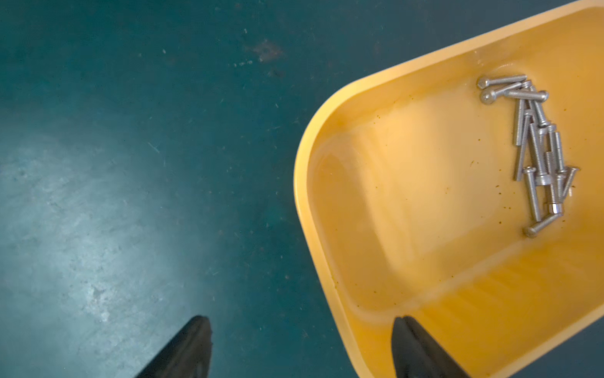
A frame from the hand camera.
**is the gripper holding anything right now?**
no, its fingers are open with nothing between them that it's gripping.

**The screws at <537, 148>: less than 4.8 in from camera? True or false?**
false

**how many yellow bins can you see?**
there's one yellow bin.

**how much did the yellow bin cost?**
i can't tell what it cost from a photo.

